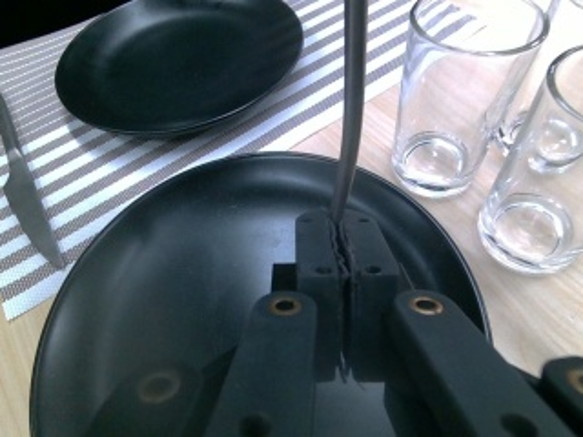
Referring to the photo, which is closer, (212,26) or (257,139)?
(257,139)

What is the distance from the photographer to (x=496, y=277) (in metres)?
0.227

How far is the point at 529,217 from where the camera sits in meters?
0.194

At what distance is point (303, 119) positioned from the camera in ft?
1.032

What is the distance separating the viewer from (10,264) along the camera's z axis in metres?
0.262

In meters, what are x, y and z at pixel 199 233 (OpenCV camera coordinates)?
(-0.055, 0.009, 0.240)

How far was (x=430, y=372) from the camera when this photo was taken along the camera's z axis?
0.186 ft

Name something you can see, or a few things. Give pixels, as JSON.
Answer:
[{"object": "thin metal utensil", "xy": [350, 110]}]

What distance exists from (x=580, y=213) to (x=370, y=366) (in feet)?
0.489

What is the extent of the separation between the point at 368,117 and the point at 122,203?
0.640ft

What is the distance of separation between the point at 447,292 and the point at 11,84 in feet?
1.375

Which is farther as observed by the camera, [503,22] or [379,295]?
[503,22]

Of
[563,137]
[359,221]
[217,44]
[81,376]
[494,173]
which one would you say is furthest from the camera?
[217,44]

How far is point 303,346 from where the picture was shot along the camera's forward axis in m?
0.061

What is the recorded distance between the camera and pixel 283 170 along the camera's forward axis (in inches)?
9.67

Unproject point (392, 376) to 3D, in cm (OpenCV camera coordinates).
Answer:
(2.0, 3.1, 7.6)

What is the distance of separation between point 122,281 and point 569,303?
0.248 m

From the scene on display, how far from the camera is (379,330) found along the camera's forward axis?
3.17 inches
